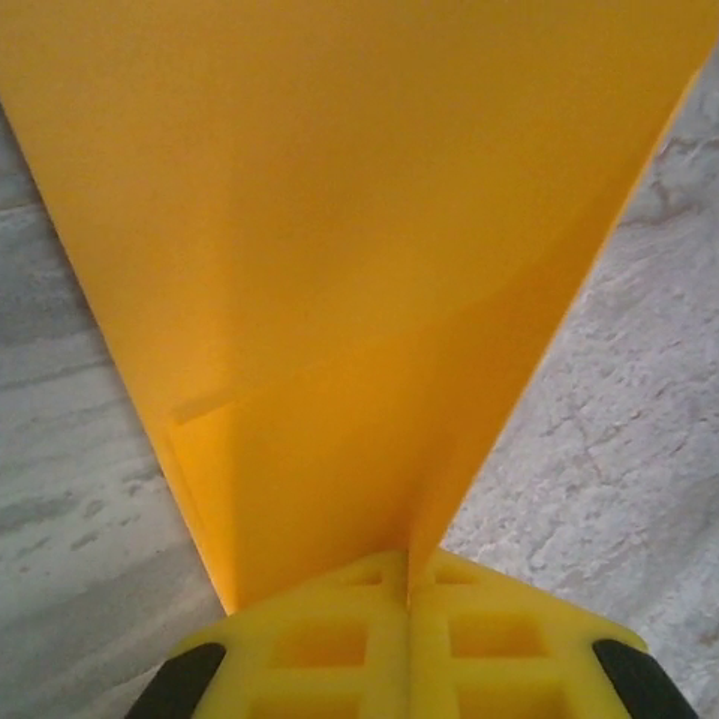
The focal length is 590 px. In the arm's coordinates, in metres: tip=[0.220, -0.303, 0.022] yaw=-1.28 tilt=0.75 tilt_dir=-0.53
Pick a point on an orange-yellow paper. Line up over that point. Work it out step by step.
Orange-yellow paper: pixel (333, 213)
Where the gripper would land: (379, 569)
Offset right in the picture ≈ -0.011 m
Offset up in the picture ≈ 0.058 m
Picture right, in the arm's axes = (cos(yaw), sin(yaw)) = (cos(-1.28), sin(-1.28)) = (0.287, -0.958)
Picture up, in the arm's axes = (-sin(yaw), cos(yaw)) = (0.958, 0.287)
Move = offset right * picture right + offset up * picture up = -0.011 * (0.287, -0.958) + 0.058 * (0.958, 0.287) = (0.052, 0.027) m
Target = tip + move = (0.220, -0.303) + (0.052, 0.027) = (0.272, -0.276) m
Length of the move = sqrt(0.052^2 + 0.027^2) = 0.059 m
Lined up to begin with (within 0.02 m)? 0.059 >= 0.02, so no
